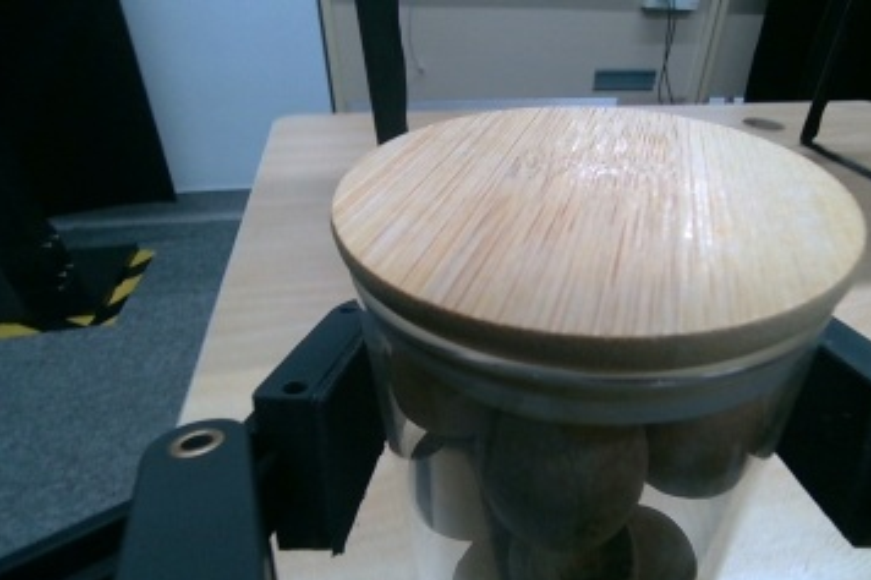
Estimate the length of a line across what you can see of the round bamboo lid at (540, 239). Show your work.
Actual span: about 6.2 cm
Edge pixels: (338, 239), (862, 239)
Span in the image = 862 - 338 = 524 px
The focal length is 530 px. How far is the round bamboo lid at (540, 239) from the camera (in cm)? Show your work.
Distance from the camera = focal length * actual span / span in the image = 530 * 6.2 / 524 = 6.3 cm
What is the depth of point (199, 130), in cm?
153.9
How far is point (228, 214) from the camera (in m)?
1.644
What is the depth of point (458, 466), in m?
0.066
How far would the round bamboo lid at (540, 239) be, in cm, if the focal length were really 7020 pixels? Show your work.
Distance from the camera = focal length * actual span / span in the image = 7020 * 6.2 / 524 = 83.1 cm
